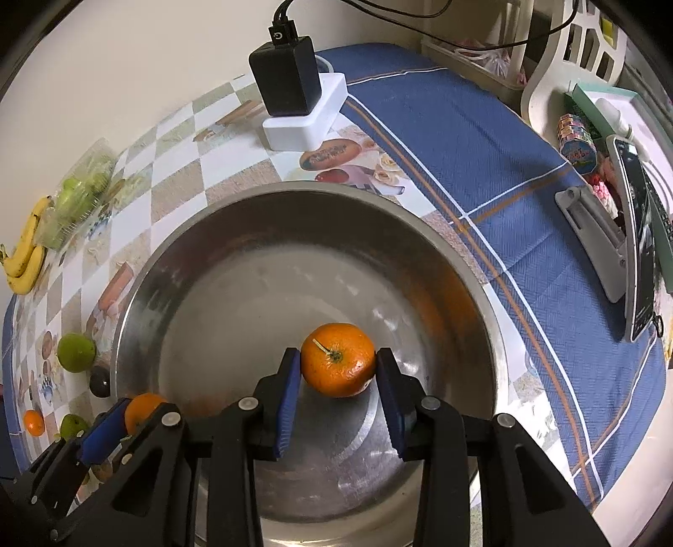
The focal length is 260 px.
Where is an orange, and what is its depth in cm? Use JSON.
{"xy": [337, 354], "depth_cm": 11.0}
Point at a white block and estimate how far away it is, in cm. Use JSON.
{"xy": [288, 134], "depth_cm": 18.4}
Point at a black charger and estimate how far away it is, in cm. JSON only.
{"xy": [276, 80], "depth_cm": 14.2}
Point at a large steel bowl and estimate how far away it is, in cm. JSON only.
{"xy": [279, 261], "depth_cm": 16.3}
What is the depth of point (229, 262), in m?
0.164
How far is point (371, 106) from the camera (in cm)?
21.5
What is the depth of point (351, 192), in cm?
13.8
